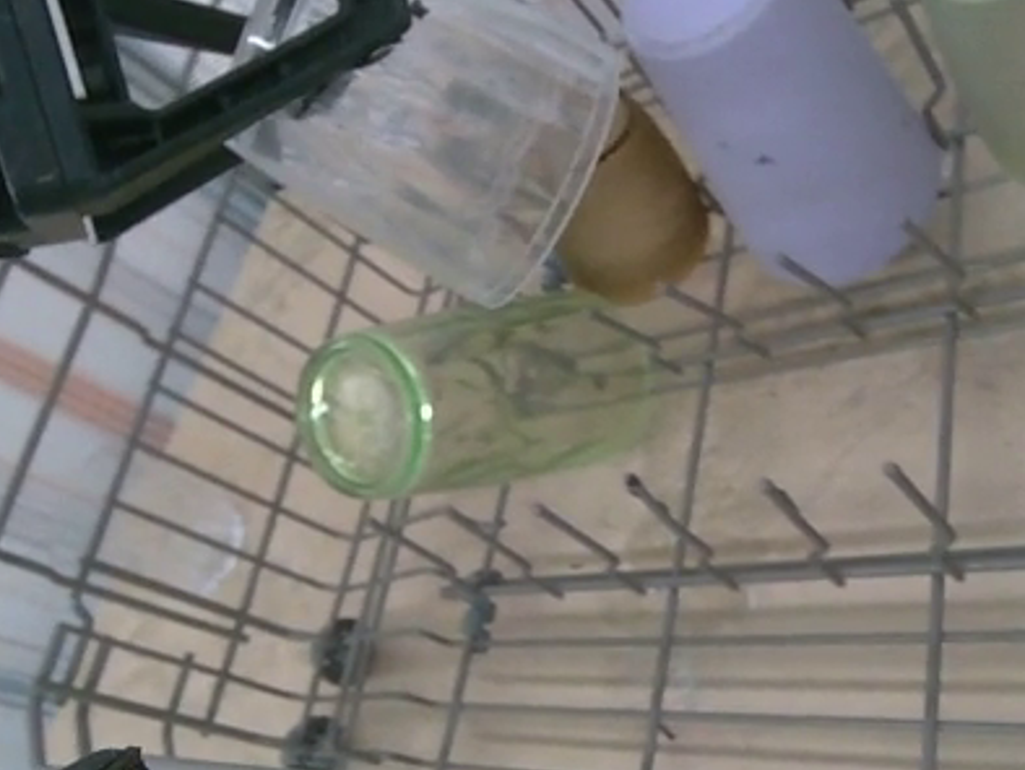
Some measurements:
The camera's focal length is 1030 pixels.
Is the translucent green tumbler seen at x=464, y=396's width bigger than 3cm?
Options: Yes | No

Yes

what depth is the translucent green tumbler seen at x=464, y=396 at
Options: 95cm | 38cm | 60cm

38cm

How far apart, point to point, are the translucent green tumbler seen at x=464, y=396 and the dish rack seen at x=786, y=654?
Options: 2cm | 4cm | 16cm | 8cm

16cm

